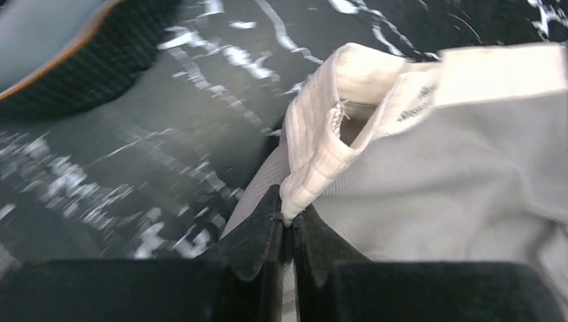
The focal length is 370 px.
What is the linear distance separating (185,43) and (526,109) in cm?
22.9

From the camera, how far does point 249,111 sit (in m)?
0.22

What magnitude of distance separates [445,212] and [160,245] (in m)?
0.18

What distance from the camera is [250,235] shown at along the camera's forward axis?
94 millimetres

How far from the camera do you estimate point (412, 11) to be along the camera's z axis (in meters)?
0.24

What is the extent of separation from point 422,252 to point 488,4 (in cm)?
18.0

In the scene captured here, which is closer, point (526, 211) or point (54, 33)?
point (54, 33)

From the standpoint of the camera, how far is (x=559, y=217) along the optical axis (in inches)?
10.05

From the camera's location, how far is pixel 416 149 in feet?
0.75

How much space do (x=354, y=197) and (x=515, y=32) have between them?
0.571 ft

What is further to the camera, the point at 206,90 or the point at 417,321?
the point at 206,90

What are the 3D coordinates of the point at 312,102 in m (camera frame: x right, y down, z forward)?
(0.010, -0.021, 0.129)

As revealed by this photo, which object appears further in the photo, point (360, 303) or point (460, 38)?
point (460, 38)

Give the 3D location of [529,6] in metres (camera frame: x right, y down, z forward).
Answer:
(0.180, -0.113, 0.257)

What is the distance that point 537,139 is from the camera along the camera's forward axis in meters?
0.25

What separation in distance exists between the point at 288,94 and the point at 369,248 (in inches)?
4.23

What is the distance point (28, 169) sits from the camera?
198 mm

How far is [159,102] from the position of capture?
0.21m

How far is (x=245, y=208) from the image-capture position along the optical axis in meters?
0.21

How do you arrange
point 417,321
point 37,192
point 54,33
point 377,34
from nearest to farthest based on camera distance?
point 417,321 < point 54,33 < point 37,192 < point 377,34

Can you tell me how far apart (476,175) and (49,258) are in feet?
0.85

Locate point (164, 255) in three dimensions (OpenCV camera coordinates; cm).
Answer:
(-6.8, 5.4, 21.2)

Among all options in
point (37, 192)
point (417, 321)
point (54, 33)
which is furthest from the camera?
point (37, 192)
